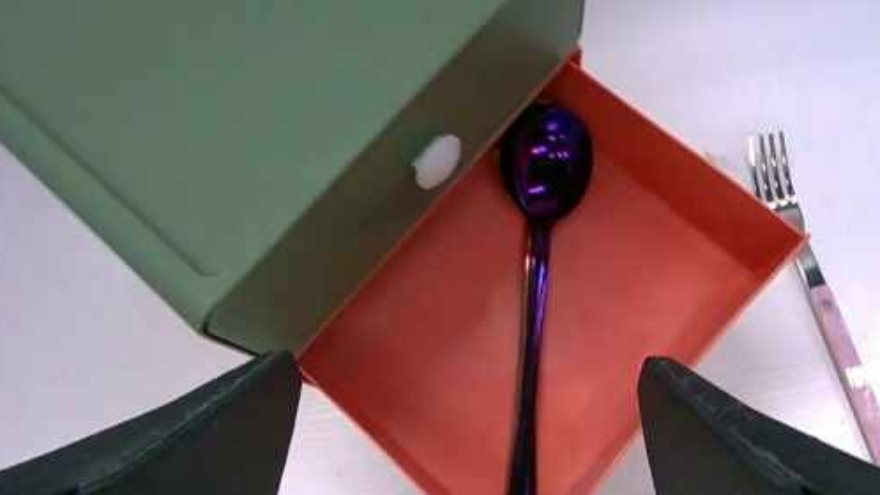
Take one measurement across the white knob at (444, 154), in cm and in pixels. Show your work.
Physical size: about 2.2 cm
Endpoints: (417, 182), (459, 140)
Apparent size = sqrt((459 - 417)^2 + (182 - 140)^2) = 59 px
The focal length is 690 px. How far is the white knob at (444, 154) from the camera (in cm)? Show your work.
Depth = focal length * physical size / apparent size = 690 * 2.2 / 59 = 25.7 cm
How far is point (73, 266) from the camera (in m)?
0.455
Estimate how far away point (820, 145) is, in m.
0.434
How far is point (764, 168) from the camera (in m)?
0.429
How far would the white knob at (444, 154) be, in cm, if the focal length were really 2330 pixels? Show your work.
Depth = focal length * physical size / apparent size = 2330 * 2.2 / 59 = 86.9 cm
